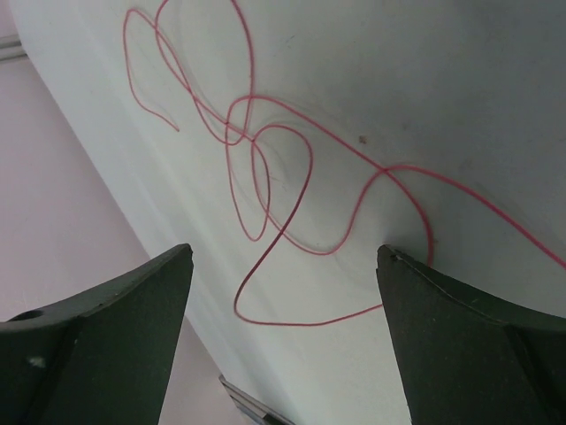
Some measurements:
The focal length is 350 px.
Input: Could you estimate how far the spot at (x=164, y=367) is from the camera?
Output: approx. 11.8 cm
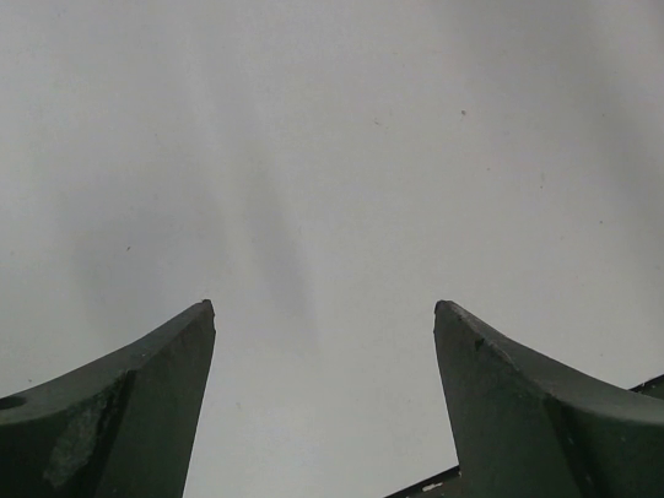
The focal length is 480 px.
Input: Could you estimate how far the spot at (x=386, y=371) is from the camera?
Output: approx. 34.0 cm
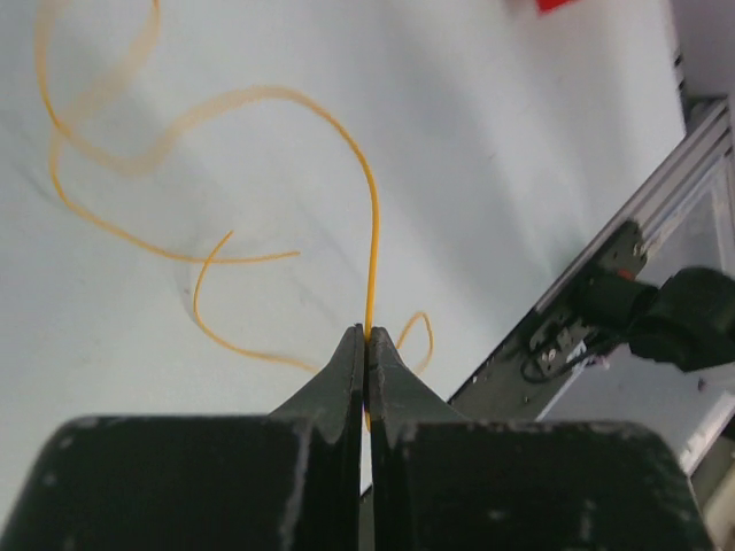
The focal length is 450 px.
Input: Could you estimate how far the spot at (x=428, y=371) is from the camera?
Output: approx. 41.7 cm
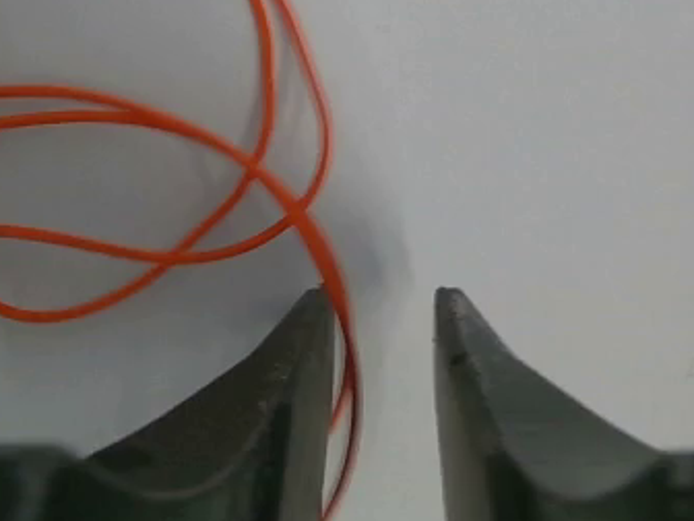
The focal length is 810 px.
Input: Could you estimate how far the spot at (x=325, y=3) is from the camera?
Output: approx. 14.5 cm
